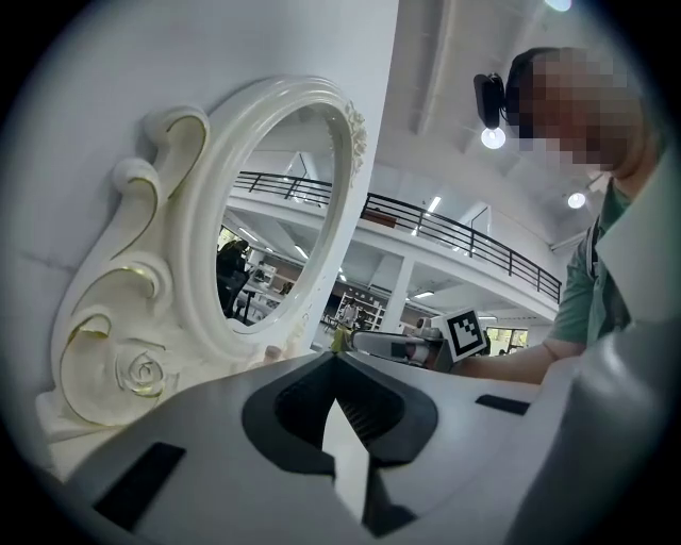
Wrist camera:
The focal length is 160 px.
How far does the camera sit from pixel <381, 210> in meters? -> 3.40
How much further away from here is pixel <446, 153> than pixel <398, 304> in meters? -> 0.49
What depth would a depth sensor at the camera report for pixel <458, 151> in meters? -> 3.08
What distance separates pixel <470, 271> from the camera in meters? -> 2.71
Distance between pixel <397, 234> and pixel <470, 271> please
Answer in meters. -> 1.69
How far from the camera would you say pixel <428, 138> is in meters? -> 3.18
